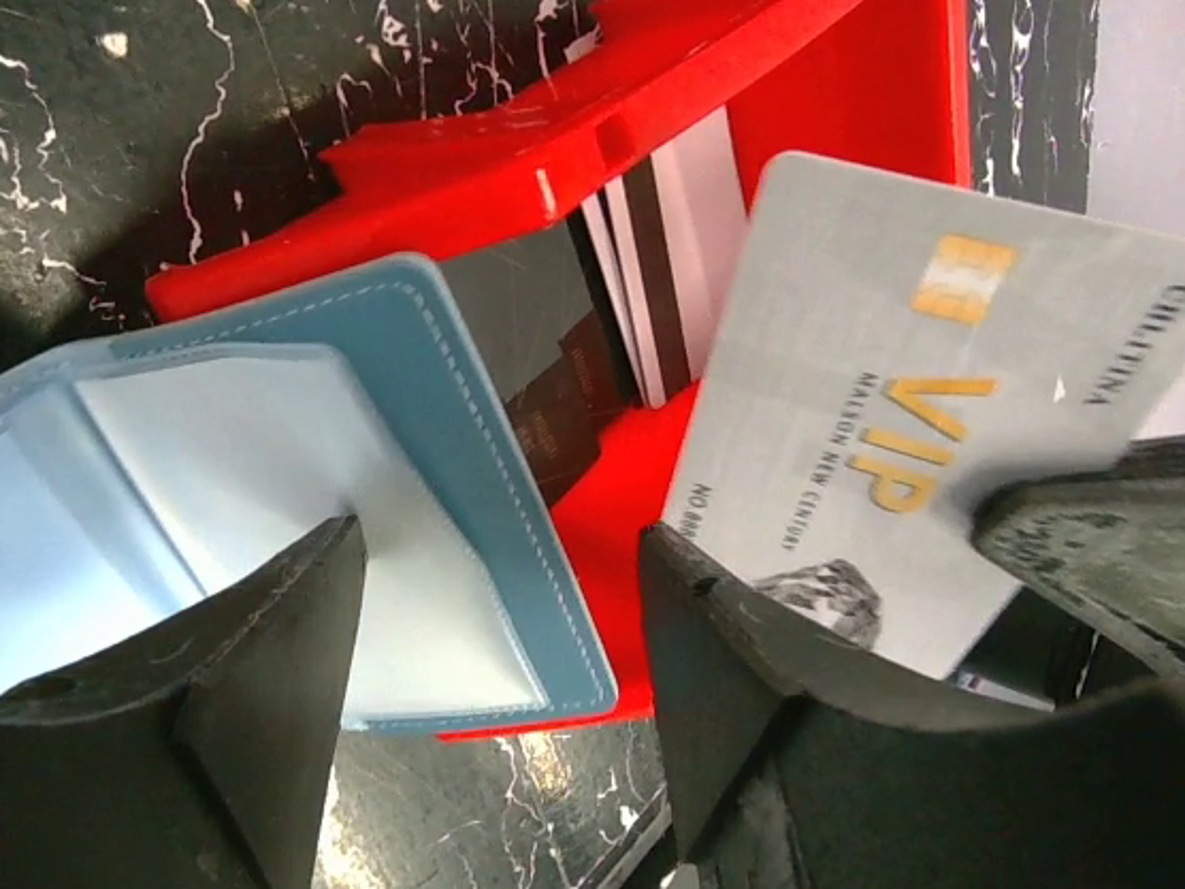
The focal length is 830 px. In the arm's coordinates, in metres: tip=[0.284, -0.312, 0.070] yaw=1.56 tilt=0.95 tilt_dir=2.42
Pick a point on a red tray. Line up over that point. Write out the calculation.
Red tray: at (759, 60)
Where the gripper would land: (495, 537)
Offset right in the image ~ 0.037 m
Offset up in the image ~ 0.083 m
Image right, in the arm's axes = (cos(yaw), sin(yaw)) = (cos(1.56), sin(1.56)) = (0.011, 1.000)
Image up, in the arm's axes = (-sin(yaw), cos(yaw)) = (-1.000, 0.011)
Move = offset right * image right + offset up * image up = 0.037 * (0.011, 1.000) + 0.083 * (-1.000, 0.011) = (-0.083, 0.038) m
Goal = tip + move = (0.284, -0.312) + (-0.083, 0.038) = (0.201, -0.274) m
Length of the move = sqrt((-0.083)**2 + 0.038**2) = 0.091 m
Already lined up (within 0.02 m)? 0.091 >= 0.02, so no
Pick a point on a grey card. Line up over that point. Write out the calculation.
Grey card: at (866, 446)
Where the gripper would land: (495, 537)
Offset right in the image ~ 0.020 m
Offset up in the image ~ 0.024 m
Image right, in the arm's axes = (cos(yaw), sin(yaw)) = (cos(1.56), sin(1.56)) = (0.011, 1.000)
Image up, in the arm's axes = (-sin(yaw), cos(yaw)) = (-1.000, 0.011)
Move = offset right * image right + offset up * image up = 0.020 * (0.011, 1.000) + 0.024 * (-1.000, 0.011) = (-0.024, 0.020) m
Goal = tip + move = (0.284, -0.312) + (-0.024, 0.020) = (0.260, -0.292) m
Length of the move = sqrt((-0.024)**2 + 0.020**2) = 0.031 m
Already lined up (within 0.02 m)? 0.031 >= 0.02, so no
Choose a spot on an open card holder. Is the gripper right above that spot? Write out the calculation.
Open card holder: at (250, 489)
Where the gripper would land: (495, 537)
Offset right in the image ~ -0.033 m
Offset up in the image ~ 0.010 m
Image right, in the arm's axes = (cos(yaw), sin(yaw)) = (cos(1.56), sin(1.56)) = (0.011, 1.000)
Image up, in the arm's axes = (-sin(yaw), cos(yaw)) = (-1.000, 0.011)
Move = offset right * image right + offset up * image up = -0.033 * (0.011, 1.000) + 0.010 * (-1.000, 0.011) = (-0.010, -0.033) m
Goal = tip + move = (0.284, -0.312) + (-0.010, -0.033) = (0.274, -0.345) m
Length of the move = sqrt((-0.010)**2 + (-0.033)**2) = 0.034 m
Lined up (within 0.02 m)? 0.034 >= 0.02, so no
